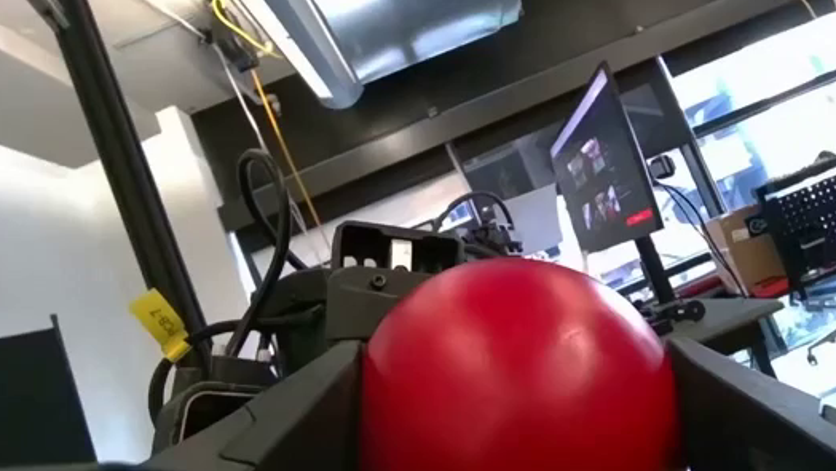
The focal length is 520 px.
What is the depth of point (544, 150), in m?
3.739
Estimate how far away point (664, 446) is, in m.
0.090
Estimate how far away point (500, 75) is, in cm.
364.3
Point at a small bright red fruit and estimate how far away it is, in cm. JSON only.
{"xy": [519, 404], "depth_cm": 8.5}
